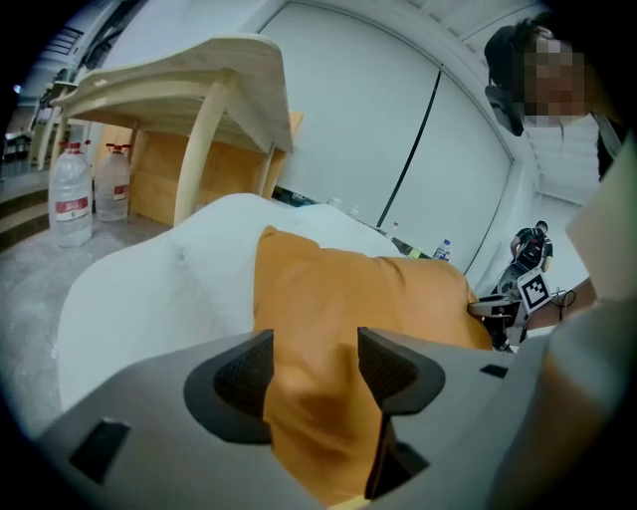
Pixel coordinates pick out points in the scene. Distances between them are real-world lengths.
Point x=367, y=149 and point x=175, y=250: distance? -> about 133.5 cm
Depth check: which is nearer the camera, point x=396, y=131 or point x=175, y=250? -> point x=175, y=250
If I'm looking through this camera, how far away is point x=239, y=294? -> about 18.0 cm
Tell me which of point x=278, y=313 and point x=237, y=168 sits nearer to the lens. -> point x=278, y=313
Say how far point x=348, y=190 is from point x=278, y=313. -> about 118.7 cm
Need depth of point x=348, y=190 from the camera. -> about 113.4 cm
What's the distance to point x=367, y=149 from the camera position? -> about 101.3 cm
